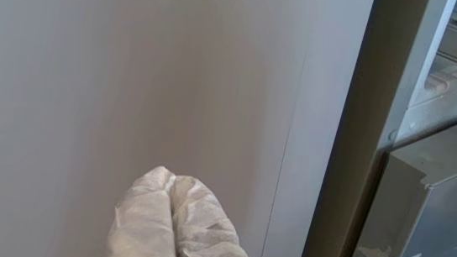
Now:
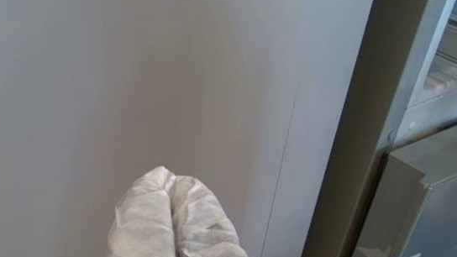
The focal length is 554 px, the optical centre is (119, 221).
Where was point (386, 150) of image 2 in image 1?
[387, 150]
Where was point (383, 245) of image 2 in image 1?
[384, 245]
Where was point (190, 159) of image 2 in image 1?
[191, 159]
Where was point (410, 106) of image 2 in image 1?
[411, 106]
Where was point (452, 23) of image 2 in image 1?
[453, 22]
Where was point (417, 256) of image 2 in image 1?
[417, 256]
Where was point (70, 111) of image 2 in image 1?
[69, 111]
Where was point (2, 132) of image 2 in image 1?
[1, 132]
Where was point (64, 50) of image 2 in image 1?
[63, 50]
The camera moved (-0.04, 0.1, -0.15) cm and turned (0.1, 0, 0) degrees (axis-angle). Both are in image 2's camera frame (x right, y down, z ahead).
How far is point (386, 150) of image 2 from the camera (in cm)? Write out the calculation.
In image 1: (387, 150)
Lens distortion: small
Corrected for the turn = (387, 150) rotated by (-0.1, 0, 0) degrees = (387, 151)
Disparity in x = 387 - 386 = 1 px, too small to triangulate
Estimated depth: about 54.2 cm
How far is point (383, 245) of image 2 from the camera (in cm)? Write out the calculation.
In image 1: (384, 245)
Lens distortion: small
Corrected for the turn = (384, 245) rotated by (-0.1, 0, 0) degrees = (384, 246)
Disparity in x = 384 - 383 = 1 px, too small to triangulate
Estimated depth: about 56.4 cm
